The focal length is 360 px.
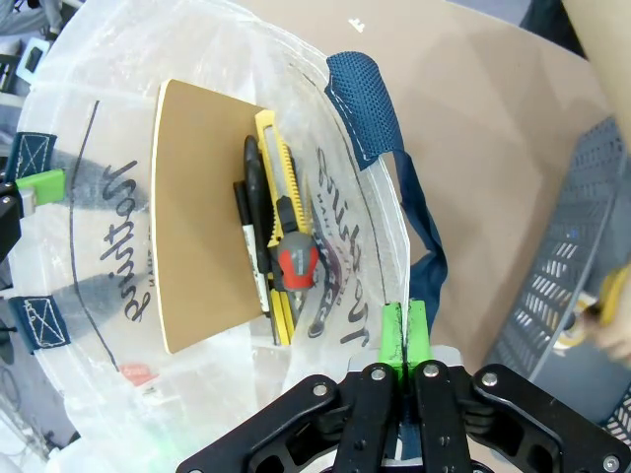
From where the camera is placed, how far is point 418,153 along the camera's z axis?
36.2 cm

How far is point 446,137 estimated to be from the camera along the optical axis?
1.174 feet

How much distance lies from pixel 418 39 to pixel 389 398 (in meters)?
0.391

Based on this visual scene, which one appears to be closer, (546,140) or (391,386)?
(391,386)

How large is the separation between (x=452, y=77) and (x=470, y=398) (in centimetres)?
36.8

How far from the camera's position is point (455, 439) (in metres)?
0.068

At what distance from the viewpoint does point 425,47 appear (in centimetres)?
35.0

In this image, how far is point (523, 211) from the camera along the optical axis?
0.360 m

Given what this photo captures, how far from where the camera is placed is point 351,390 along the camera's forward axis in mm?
97

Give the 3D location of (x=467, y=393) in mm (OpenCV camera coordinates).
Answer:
(43, 43, 89)

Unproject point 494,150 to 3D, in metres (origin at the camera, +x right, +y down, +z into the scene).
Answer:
(0.199, -0.104, 0.356)

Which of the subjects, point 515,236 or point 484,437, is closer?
point 484,437

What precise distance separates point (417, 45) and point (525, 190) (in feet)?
0.675

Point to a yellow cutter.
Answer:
[274,162]

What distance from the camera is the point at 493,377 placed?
0.087 meters

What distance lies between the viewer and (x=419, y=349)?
0.360 feet

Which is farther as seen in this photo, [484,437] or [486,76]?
[486,76]

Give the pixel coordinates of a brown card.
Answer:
(197, 217)

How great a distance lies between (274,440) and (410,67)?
0.386m
